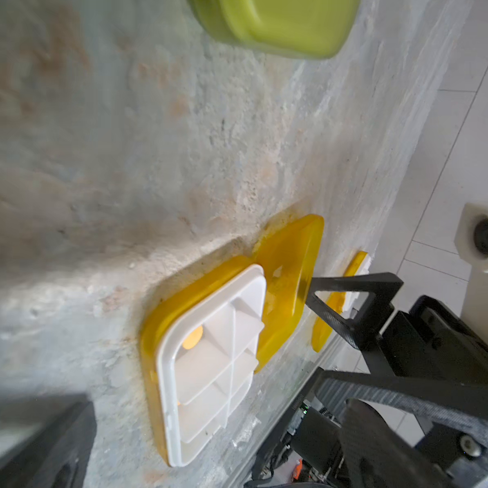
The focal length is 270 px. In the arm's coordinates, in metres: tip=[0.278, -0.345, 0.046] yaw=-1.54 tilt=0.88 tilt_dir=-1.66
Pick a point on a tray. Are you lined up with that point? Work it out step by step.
Tray: pixel (209, 362)
Where the gripper would land if it went straight down: (182, 379)
Error right in the image: about 0.017 m
Error up in the image: about -0.010 m, ignoring height (the point only appears above the landing spot because of the viewpoint)
Image right, in the arm's axes = (cos(yaw), sin(yaw)) = (cos(-1.54), sin(-1.54)) = (0.031, -1.000)
Image up, in the arm's axes = (-sin(yaw), cos(yaw)) = (1.000, 0.031)
Move = error right * image right + error up * image up = 0.017 * (0.031, -1.000) + (-0.010) * (1.000, 0.031) = (-0.009, -0.017) m
New position = tip + move = (0.278, -0.345) + (-0.009, -0.017) = (0.269, -0.362) m
Distance to move = sqrt((-0.009)^2 + (-0.017)^2) = 0.019 m
Lined up (within 0.02 m)? 0.019 < 0.02, so yes
